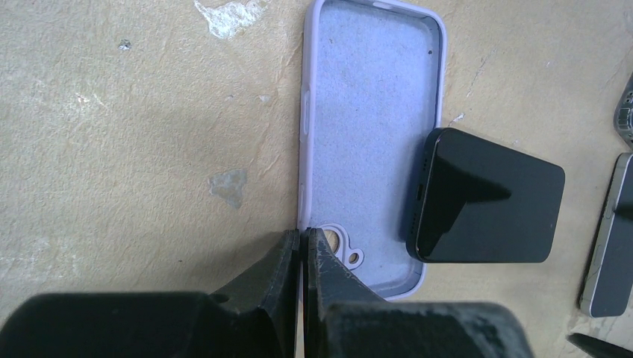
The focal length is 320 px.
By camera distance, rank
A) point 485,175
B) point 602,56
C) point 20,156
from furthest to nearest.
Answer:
1. point 602,56
2. point 485,175
3. point 20,156

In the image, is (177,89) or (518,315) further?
(518,315)

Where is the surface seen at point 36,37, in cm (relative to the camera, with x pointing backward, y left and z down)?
(-10.6, 9.6, -4.8)

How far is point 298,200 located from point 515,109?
0.524ft

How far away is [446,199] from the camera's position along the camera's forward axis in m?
0.177

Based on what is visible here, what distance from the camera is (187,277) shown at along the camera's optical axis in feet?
0.457

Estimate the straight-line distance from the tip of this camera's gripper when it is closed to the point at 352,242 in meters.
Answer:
0.034

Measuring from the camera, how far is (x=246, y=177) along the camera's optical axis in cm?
14.3

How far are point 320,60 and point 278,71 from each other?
0.021 metres

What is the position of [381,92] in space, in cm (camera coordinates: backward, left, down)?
(-16.4, -3.1, -4.6)

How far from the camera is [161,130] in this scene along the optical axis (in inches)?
4.97

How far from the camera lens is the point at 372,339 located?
0.100ft

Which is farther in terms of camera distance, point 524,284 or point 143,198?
point 524,284

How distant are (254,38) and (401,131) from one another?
8.7 cm

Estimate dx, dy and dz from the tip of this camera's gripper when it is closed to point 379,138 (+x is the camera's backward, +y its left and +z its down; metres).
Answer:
(-0.019, -0.038, -0.048)

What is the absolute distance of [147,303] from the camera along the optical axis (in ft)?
0.108

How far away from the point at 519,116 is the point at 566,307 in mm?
185

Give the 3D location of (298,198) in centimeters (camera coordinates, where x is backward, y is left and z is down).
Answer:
(-15.3, 1.1, 0.8)

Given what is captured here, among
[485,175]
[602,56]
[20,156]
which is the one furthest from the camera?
[602,56]

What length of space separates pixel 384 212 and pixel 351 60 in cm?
8.0

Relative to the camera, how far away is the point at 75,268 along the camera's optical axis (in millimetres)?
122

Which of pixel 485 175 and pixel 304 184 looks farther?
pixel 485 175

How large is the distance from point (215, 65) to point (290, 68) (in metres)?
0.033

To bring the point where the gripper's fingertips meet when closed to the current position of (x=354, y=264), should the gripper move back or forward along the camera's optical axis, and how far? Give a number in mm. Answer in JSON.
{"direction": "forward", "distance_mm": 23}

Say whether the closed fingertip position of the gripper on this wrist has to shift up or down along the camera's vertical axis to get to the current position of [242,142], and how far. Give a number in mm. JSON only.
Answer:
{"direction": "up", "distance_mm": 42}

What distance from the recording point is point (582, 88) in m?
0.236

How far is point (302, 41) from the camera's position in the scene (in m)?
0.144
